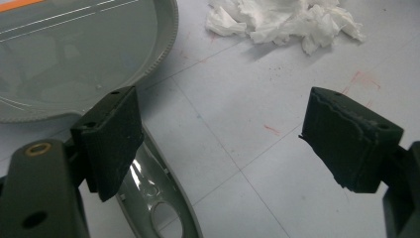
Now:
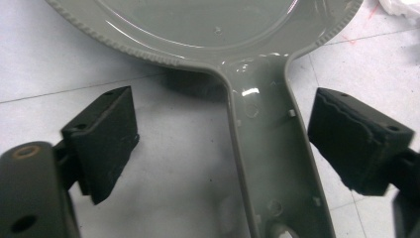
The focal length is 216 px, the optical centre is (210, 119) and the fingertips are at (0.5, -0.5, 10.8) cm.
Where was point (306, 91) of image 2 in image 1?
[178, 105]
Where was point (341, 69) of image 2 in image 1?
[201, 81]
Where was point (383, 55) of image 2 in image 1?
[229, 62]
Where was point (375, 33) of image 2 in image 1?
[219, 50]
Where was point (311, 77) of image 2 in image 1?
[179, 94]
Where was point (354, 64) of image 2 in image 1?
[209, 75]
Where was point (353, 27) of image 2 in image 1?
[201, 52]
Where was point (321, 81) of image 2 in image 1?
[188, 94]
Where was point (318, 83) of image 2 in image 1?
[186, 96]
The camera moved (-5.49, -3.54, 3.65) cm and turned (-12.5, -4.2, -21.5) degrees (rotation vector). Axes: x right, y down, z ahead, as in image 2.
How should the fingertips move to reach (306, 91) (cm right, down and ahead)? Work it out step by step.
Same point in image 1: (178, 105)
Lens distortion: small
Without the rotation = (178, 105) rotated by (12.5, 4.2, 21.5) degrees = (209, 49)
Shift in x = 209 - 306 = -97 px
Pixels from centre = 209 - 210 = -1 px
Depth = (focal length * move right - pixels from centre * move ahead) / shift = (216 * (-5.49) - (-1) * 3.65) / (-97) = (-1185.84 - (-3.65)) / (-97) = -1182.19 / (-97) = 12.2 cm
Right of the camera = (x - centre x) * depth / focal length = (306 - 210) * 12.2 / 216 = 5.4 cm
Down from the camera = (y - centre y) * depth / focal length = (91 - 119) * 12.2 / 216 = -1.6 cm
Offset = (right, down, depth) - fingertips = (5.4, -1.6, 12.2) - (0.5, -0.5, 10.8) = (4.9, -1.1, 1.4) cm
Between the fingers? no
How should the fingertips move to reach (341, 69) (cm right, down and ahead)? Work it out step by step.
Same point in image 1: (201, 81)
Lens distortion: small
Without the rotation = (201, 81) rotated by (12.5, 4.2, 21.5) degrees = (241, 33)
Shift in x = 241 - 341 = -100 px
Pixels from centre = 241 - 210 = 31 px
Depth = (focal length * move right - pixels from centre * move ahead) / shift = (216 * (-5.49) - 31 * 3.65) / (-100) = (-1185.84 - 113.15) / (-100) = -1298.99 / (-100) = 13.0 cm
Right of the camera = (x - centre x) * depth / focal length = (341 - 210) * 13.0 / 216 = 7.9 cm
Down from the camera = (y - centre y) * depth / focal length = (69 - 119) * 13.0 / 216 = -3.0 cm
Offset = (right, down, depth) - fingertips = (7.9, -3.0, 13.0) - (0.5, -0.5, 10.8) = (7.4, -2.5, 2.2) cm
Between the fingers? no
